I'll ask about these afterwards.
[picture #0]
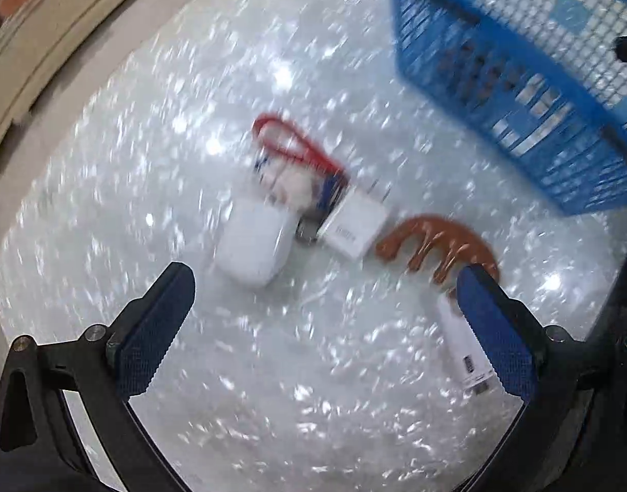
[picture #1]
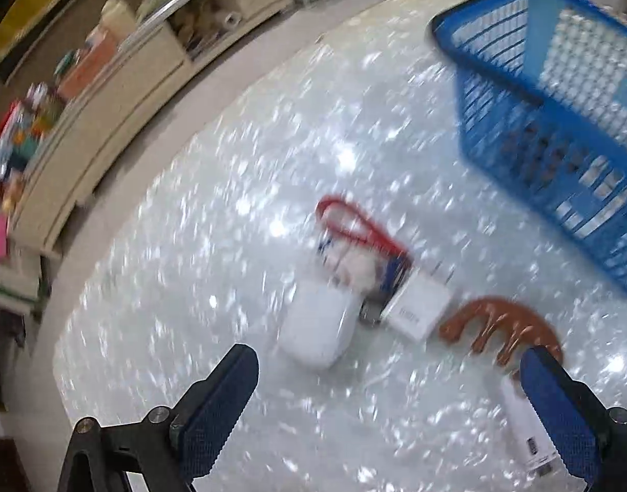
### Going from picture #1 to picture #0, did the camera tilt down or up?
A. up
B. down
B

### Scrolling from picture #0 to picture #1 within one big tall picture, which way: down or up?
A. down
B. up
B

